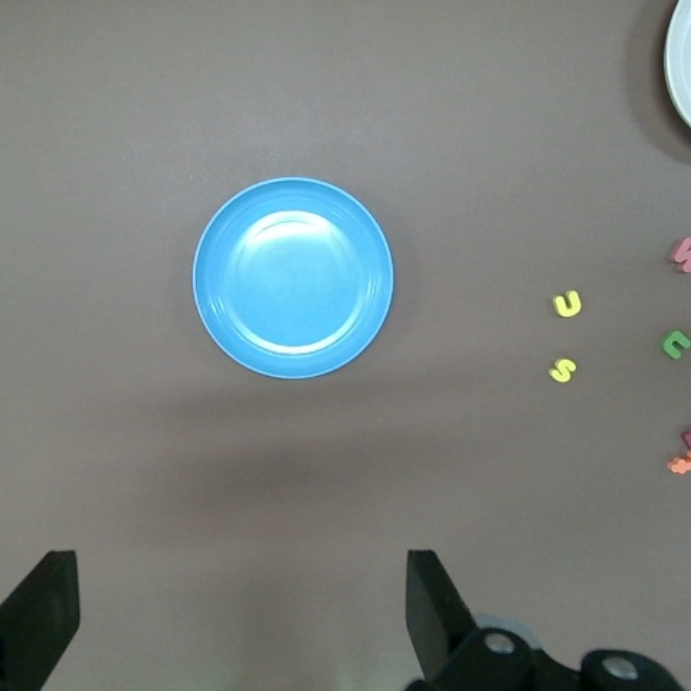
Input: what's the in-plane offset to the blue plate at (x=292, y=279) from the tool tip's line
Output: 0.9 inches to the right, 3.9 inches up
Input: The blue plate — how far ahead of the fingertips along the approach axis?
Output: approx. 16.3 inches
